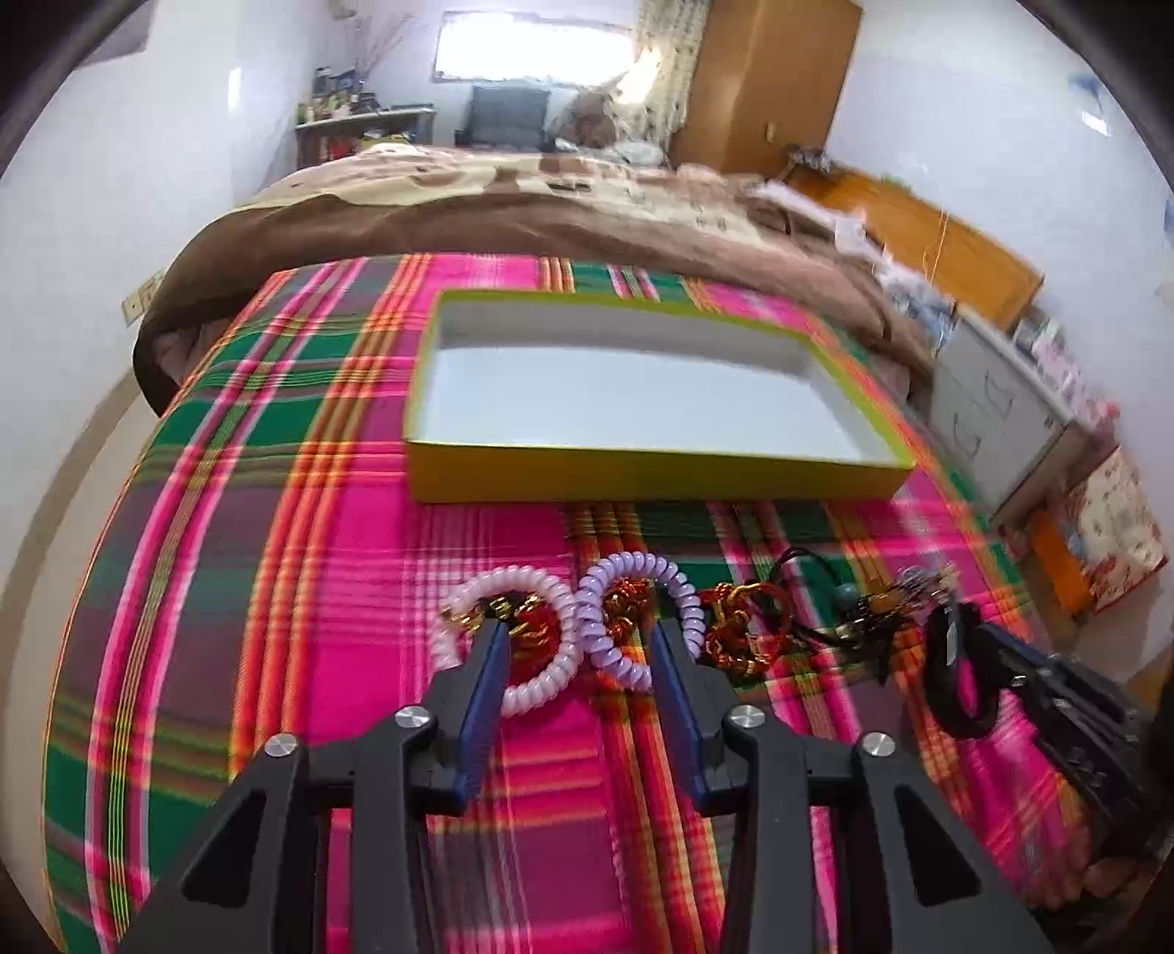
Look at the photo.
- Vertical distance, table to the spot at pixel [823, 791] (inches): 3.0
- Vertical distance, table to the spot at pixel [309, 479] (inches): 0.0
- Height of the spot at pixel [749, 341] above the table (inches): 0.6
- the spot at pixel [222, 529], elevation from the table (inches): 0.0
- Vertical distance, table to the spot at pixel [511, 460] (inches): 1.0
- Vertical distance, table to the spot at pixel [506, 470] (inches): 0.8
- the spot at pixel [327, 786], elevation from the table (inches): 2.5
